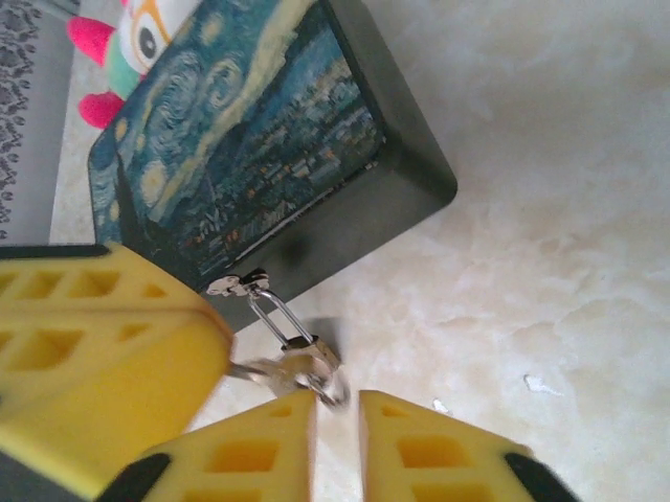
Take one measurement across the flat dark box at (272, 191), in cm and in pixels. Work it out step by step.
Physical span ≈ 19.0 cm
Opposite edges: (177, 34), (325, 279)
Span in pixels = √((325 - 177)² + (279 - 34)²) = 286 px
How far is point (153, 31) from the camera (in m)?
0.325
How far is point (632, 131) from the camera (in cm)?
18.5
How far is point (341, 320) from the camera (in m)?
0.270
